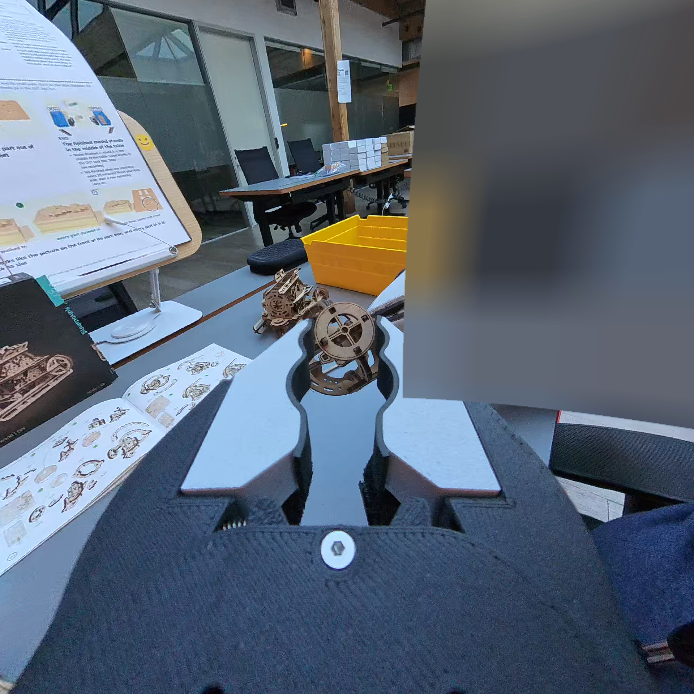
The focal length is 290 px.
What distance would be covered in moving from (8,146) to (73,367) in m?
0.292

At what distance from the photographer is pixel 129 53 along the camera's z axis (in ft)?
10.498

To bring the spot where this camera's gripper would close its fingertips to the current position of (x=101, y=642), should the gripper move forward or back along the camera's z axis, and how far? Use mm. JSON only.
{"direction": "back", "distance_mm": 112}

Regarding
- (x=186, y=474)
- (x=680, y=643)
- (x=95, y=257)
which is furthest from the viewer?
(x=95, y=257)

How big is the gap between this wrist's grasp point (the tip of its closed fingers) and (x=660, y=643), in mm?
250

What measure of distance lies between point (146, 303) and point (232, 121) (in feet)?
11.010

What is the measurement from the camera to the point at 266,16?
4.243 meters

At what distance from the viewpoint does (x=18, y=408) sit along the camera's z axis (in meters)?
0.358

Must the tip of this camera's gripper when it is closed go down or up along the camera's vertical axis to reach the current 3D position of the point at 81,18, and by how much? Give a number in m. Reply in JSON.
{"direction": "up", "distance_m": 3.300}

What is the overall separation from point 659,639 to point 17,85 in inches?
32.37

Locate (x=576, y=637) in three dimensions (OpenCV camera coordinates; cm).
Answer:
(3.2, 4.1, 4.1)

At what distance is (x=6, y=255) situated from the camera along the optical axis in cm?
36.8

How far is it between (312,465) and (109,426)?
0.852ft

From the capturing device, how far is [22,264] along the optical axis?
37.7 cm

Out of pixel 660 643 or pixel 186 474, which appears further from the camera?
pixel 660 643

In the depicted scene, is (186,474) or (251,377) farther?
(251,377)

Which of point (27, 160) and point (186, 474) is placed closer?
point (186, 474)

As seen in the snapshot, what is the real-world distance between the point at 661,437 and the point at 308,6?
728.6 centimetres

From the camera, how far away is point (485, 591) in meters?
0.045

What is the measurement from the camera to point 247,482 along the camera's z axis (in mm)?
65

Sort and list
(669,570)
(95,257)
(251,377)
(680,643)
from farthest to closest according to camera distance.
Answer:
(95,257)
(669,570)
(680,643)
(251,377)

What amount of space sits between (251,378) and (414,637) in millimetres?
74

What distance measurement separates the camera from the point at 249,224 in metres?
4.921

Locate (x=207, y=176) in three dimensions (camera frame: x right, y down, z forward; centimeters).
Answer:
(-200.4, -245.1, 418.7)

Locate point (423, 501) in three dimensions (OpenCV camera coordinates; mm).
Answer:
(16, 32, 61)

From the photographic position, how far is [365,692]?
0.121 feet

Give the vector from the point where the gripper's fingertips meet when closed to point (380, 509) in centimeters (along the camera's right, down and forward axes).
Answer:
(2.9, 15.5, 9.9)
